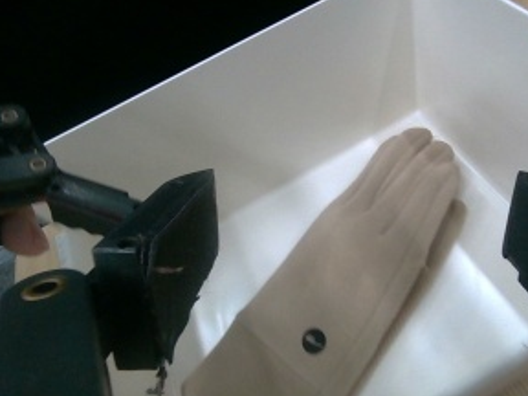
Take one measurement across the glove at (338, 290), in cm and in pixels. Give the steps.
Real size ≈ 8.2 cm
Edge pixels: (291, 252), (388, 330)
Size in pixels = sqrt((388 - 291)^2 + (330 - 252)^2) = 124 px
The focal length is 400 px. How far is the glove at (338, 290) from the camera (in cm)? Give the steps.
Depth = focal length * real size / size in pixels = 400 * 8.2 / 124 = 26.5 cm
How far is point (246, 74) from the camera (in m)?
0.257
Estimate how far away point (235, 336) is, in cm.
26.2
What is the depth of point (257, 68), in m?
0.258
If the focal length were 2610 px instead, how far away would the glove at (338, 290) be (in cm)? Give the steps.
Depth = focal length * real size / size in pixels = 2610 * 8.2 / 124 = 172.6 cm
